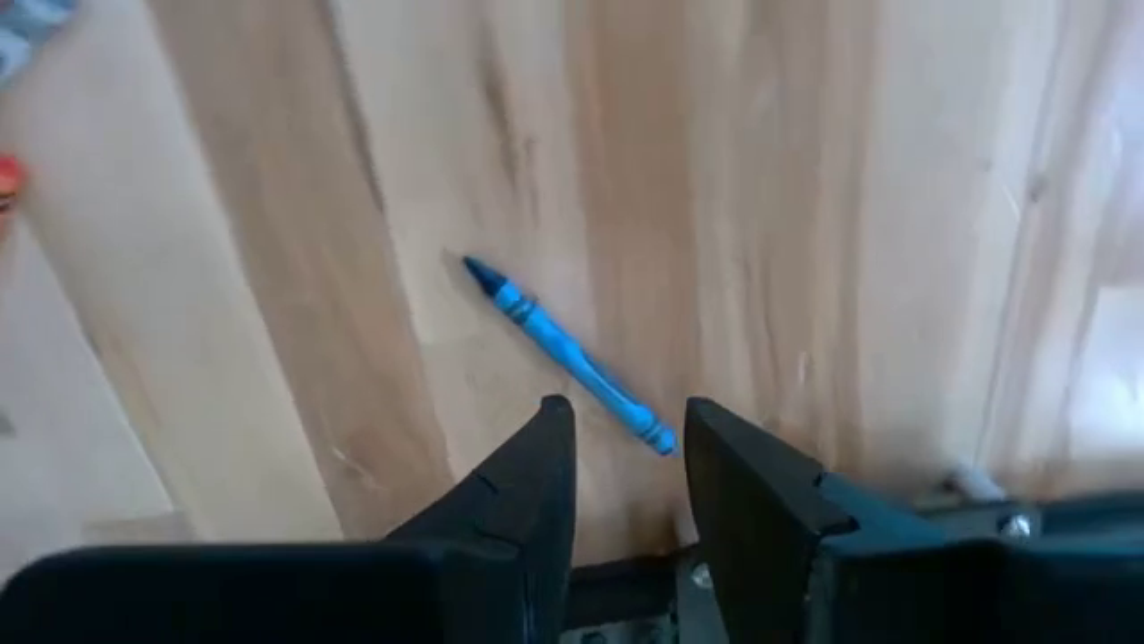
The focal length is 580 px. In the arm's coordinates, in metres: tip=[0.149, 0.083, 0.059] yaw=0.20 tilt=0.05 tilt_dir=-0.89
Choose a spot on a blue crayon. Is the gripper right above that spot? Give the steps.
Blue crayon: pixel (571, 358)
Spot straight below the gripper: (613, 288)
Error right in the picture ≈ -0.013 m
Error up in the picture ≈ -0.021 m
Picture right, in the arm's axes = (cos(yaw), sin(yaw)) = (cos(0.20), sin(0.20)) = (0.980, 0.199)
Picture up, in the arm's axes = (-sin(yaw), cos(yaw)) = (-0.199, 0.980)
Move = error right × picture right + error up × picture up = -0.013 × (0.980, 0.199) + (-0.021) × (-0.199, 0.980) = (-0.009, -0.023) m
Goal = tip + move = (0.149, 0.083) + (-0.009, -0.023) = (0.140, 0.060) m
Length of the move = √((-0.009)² + (-0.023)²) = 0.025 m
Lined up (within 0.02 m)? 0.025 ≥ 0.02, so no
